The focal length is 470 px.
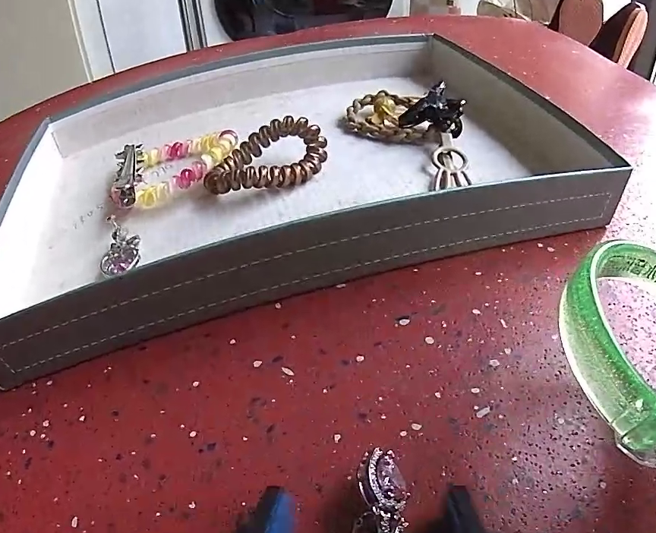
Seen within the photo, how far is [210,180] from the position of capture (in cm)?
21.3

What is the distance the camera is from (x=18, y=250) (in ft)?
0.663

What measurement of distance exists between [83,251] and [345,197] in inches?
5.04

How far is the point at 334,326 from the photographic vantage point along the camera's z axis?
0.165 m

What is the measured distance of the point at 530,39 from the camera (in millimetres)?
465

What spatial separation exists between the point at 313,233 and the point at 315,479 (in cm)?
7.8

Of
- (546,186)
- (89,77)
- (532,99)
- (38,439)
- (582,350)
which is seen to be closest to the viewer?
(582,350)

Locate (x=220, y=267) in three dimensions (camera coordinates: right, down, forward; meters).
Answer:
(-0.035, 0.000, 0.153)

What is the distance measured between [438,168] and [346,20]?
1214 millimetres

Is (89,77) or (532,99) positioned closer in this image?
(532,99)

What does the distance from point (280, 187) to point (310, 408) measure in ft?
0.389

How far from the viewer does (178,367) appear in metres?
0.157

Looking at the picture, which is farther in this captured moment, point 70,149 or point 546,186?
point 70,149

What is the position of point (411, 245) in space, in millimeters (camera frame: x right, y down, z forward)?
(31, -8, 175)

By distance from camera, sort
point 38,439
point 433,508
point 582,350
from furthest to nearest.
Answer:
point 38,439 → point 433,508 → point 582,350

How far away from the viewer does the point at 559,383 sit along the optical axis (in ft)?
0.466

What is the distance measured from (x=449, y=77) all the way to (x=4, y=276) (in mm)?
307

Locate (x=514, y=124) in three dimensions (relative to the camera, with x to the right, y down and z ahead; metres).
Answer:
(0.110, -0.092, 0.263)

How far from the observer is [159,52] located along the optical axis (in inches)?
47.16

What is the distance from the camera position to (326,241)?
161mm

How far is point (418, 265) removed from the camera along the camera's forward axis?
186 millimetres

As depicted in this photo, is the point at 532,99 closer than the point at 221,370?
No

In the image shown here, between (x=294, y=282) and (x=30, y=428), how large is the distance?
11.4 centimetres
